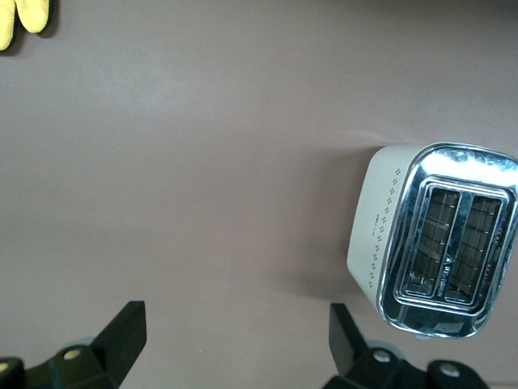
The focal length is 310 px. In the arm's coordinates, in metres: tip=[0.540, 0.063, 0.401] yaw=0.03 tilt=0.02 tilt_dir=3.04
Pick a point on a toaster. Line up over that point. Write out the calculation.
Toaster: at (437, 240)
Where the gripper would land: (257, 204)
Error right in the picture ≈ 0.231 m
Error up in the picture ≈ -0.027 m
Picture right, in the arm's axes = (cos(yaw), sin(yaw)) = (cos(0.03), sin(0.03)) = (1.000, 0.030)
Picture up, in the arm's axes = (-sin(yaw), cos(yaw)) = (-0.030, 1.000)
Move = error right × picture right + error up × picture up = 0.231 × (1.000, 0.030) + (-0.027) × (-0.030, 1.000) = (0.232, -0.020) m
Goal = tip + move = (0.540, 0.063) + (0.232, -0.020) = (0.772, 0.043) m
Distance to move = √(0.232² + (-0.020)²) = 0.233 m
Lined up to begin with (within 0.02 m)? 0.233 ≥ 0.02, so no
